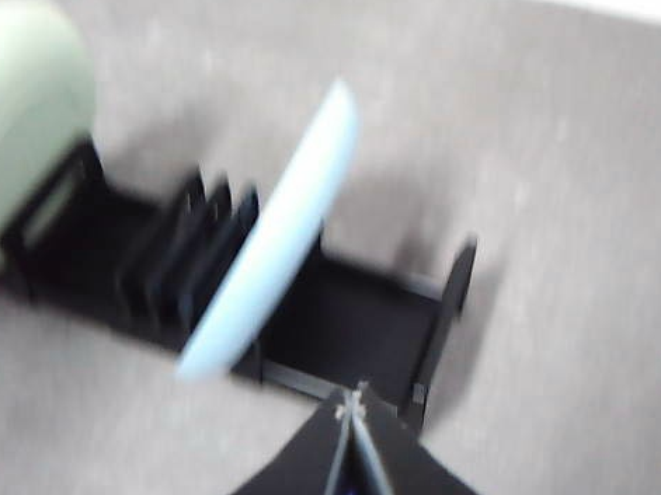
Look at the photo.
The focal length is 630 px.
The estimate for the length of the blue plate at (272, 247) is 17.3 centimetres.
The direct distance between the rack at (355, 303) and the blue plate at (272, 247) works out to 18.5 centimetres.
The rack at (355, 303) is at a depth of 47.5 centimetres.
